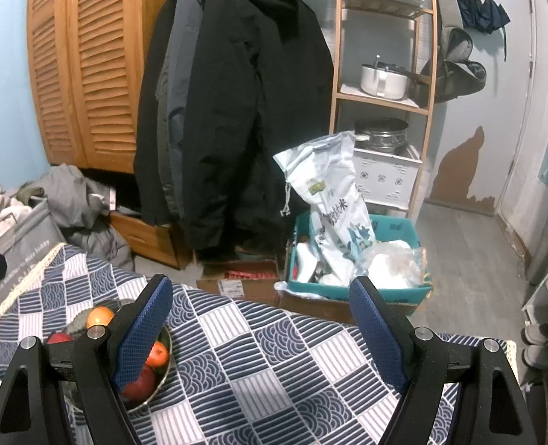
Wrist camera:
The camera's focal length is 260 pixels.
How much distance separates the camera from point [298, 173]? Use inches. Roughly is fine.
21 inches.
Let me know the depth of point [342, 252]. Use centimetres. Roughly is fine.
63 centimetres.
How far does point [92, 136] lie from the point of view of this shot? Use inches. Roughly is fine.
30 inches.
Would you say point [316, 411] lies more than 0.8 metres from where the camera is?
Nope.
